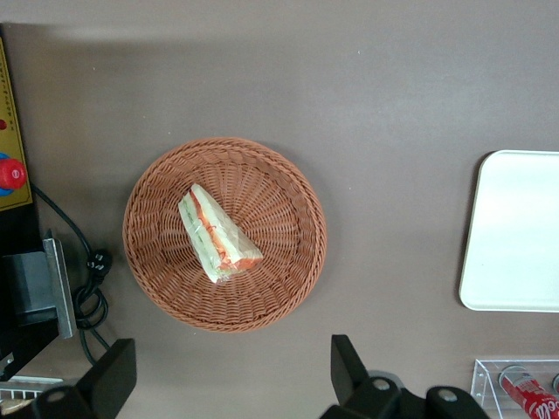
Quick sanity check: point (536, 291) more than 130 centimetres out from the camera? No.
What's the distance between point (414, 331) and point (492, 371)? Report lengths in cm. Number only. 16.2
Range to point (29, 53)? Report lengths in cm. Number only. 48.7
Depth estimate for point (15, 216), please. Report lengths in cm. Number only. 48.6
Compute the depth of point (414, 331) in camera coordinates. Report lengths in cm. Number only. 57.4
